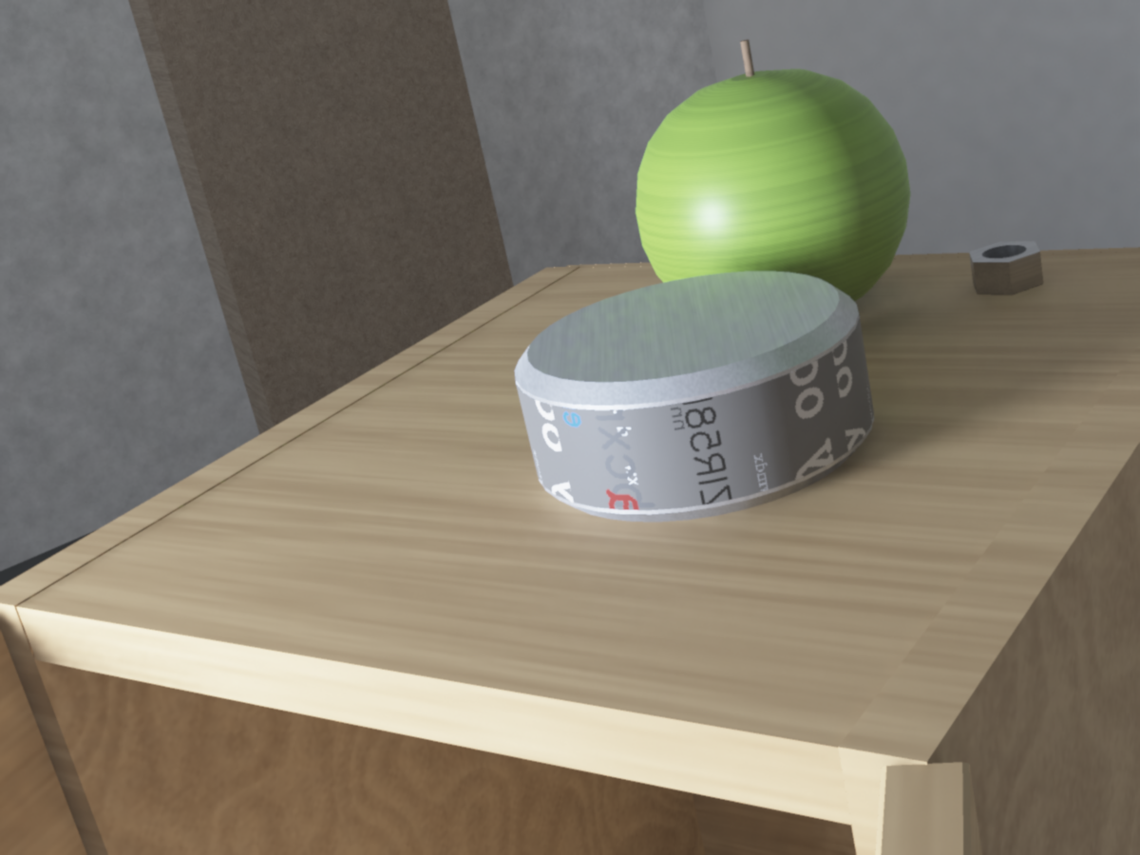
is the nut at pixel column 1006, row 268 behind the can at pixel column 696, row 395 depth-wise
Yes.
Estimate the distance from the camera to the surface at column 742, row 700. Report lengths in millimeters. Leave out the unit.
276
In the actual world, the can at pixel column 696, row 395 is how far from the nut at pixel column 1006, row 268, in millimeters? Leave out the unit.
154
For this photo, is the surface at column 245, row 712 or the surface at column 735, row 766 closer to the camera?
surface at column 735, row 766
